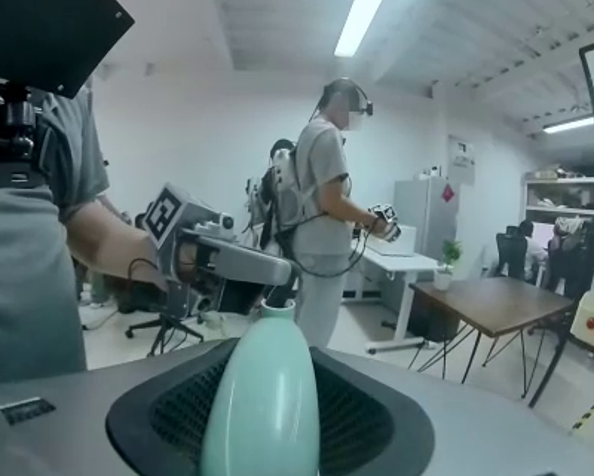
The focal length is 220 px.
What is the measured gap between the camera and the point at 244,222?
2892 millimetres

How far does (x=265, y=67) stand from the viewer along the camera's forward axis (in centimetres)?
259.3

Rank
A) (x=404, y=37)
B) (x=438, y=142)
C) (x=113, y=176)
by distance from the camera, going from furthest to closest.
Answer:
(x=438, y=142) → (x=113, y=176) → (x=404, y=37)

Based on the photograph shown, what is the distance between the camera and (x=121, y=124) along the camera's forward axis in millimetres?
2411

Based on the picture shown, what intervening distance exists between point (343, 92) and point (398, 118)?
2.394 meters

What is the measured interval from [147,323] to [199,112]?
2645mm

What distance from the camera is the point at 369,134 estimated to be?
2.900 meters

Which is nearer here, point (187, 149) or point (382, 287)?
point (187, 149)

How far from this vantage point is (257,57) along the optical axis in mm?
2534

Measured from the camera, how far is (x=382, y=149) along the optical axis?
9.670 feet

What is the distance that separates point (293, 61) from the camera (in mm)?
2625

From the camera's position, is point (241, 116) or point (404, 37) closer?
point (404, 37)

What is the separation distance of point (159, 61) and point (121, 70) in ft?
2.248

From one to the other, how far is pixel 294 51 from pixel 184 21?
144.0 cm

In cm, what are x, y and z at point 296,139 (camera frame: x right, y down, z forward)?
(0.7, -130.0, 279.7)

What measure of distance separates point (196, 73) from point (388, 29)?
253.3 centimetres

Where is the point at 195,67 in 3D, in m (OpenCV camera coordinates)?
(-1.387, -2.402, 2.457)

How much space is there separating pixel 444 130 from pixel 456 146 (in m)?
0.305

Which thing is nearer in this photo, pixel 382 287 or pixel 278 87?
pixel 278 87

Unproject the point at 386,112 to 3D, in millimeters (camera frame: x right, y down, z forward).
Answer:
(1335, -1778, 2889)

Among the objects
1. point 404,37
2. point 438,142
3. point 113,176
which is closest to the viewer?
point 404,37

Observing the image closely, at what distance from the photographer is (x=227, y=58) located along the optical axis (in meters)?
2.244

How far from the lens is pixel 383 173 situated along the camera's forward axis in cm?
299.5
